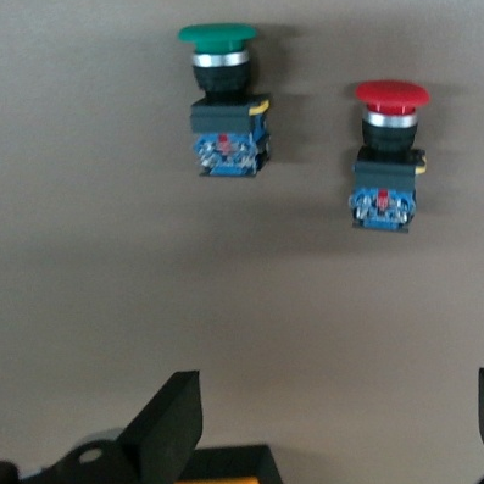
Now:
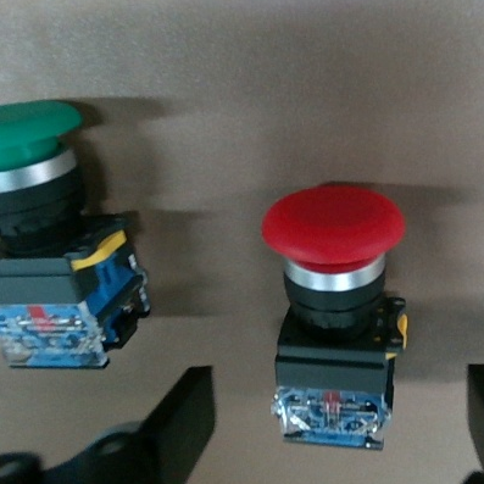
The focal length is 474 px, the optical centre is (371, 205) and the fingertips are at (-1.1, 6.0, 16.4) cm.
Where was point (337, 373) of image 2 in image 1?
[387, 179]
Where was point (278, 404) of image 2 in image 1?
[353, 201]
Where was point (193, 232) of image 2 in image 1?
[303, 108]
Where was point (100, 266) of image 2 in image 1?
[257, 117]
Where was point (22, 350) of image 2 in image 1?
[209, 164]
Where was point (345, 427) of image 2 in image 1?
[389, 216]
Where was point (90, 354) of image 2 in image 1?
[248, 167]
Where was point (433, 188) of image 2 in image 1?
[443, 85]
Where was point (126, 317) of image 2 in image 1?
[262, 154]
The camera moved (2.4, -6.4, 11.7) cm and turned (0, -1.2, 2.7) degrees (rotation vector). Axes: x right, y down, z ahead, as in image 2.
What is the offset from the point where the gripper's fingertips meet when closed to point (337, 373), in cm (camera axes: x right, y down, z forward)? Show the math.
Same point in image 1: (387, 179)
Lens distortion: small
With the camera's turn undone = (387, 179) rotated by (0, 1.2, -2.7) degrees = (396, 178)
Shift in y = 178 − 373 = -195 px
Pixels from centre = 178 − 205 = -27 px
Depth = (focal length × move down − pixels from centre × move ahead) ÷ shift = (474 × (-6.4) − (-27) × 11.7) ÷ (-195) = (-3033.6 − (-315.9)) ÷ (-195) = -2717.7 ÷ (-195) = 13.9 cm
Right of the camera = (x − centre x) × depth ÷ focal length = (337 − 371) × 13.9 ÷ 474 = -1.0 cm
Down from the camera = (y − centre y) × depth ÷ focal length = (373 − 205) × 13.9 ÷ 474 = 4.9 cm
From the fingertips = (right, down, depth) − fingertips = (-1.0, 4.9, 13.9) − (-1.1, 6.0, 16.4) = (0.1, -1.1, -2.5) cm
Between the fingers? maybe
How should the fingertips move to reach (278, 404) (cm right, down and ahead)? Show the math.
Same point in image 1: (353, 201)
Lens distortion: small
With the camera's turn undone = (353, 201) rotated by (0, 1.2, -2.7) degrees = (363, 202)
Shift in y = 202 − 404 = -202 px
Pixels from centre = 202 − 205 = -3 px
Depth = (focal length × move down − pixels from centre × move ahead) ÷ shift = (474 × (-6.4) − (-3) × 11.7) ÷ (-202) = (-3033.6 − (-35.1)) ÷ (-202) = -2998.5 ÷ (-202) = 14.8 cm
Right of the camera = (x − centre x) × depth ÷ focal length = (278 − 371) × 14.8 ÷ 474 = -2.9 cm
Down from the camera = (y − centre y) × depth ÷ focal length = (404 − 205) × 14.8 ÷ 474 = 6.2 cm
From the fingertips = (right, down, depth) − fingertips = (-2.9, 6.2, 14.8) − (-1.1, 6.0, 16.4) = (-1.8, 0.2, -1.6) cm
Between the fingers? yes
